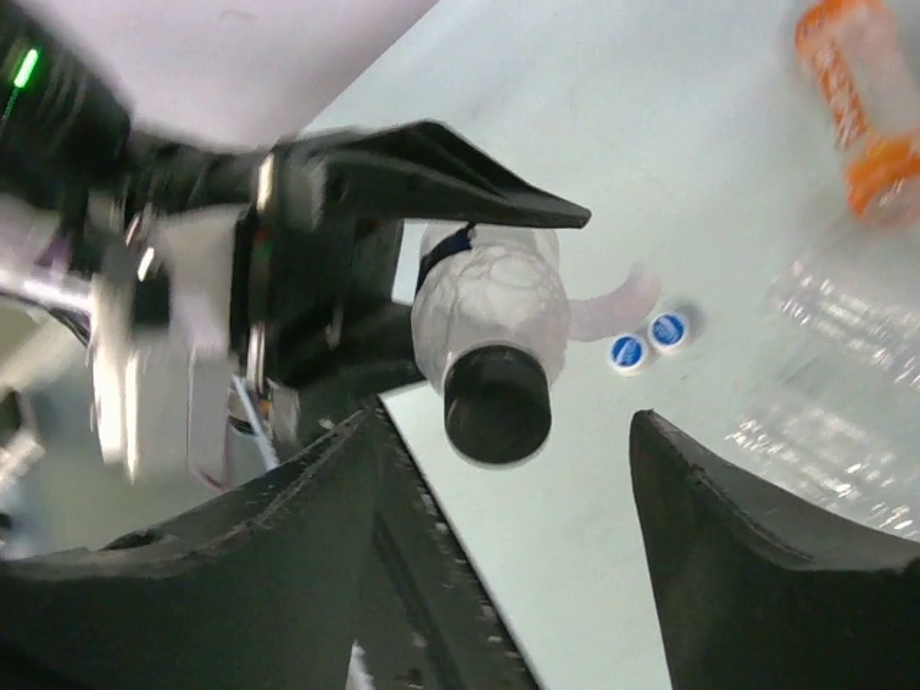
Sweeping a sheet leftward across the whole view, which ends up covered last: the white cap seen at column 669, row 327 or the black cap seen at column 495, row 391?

the black cap

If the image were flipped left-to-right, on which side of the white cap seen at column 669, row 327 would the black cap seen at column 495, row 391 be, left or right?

right

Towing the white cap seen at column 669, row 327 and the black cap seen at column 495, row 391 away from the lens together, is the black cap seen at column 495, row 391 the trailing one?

yes

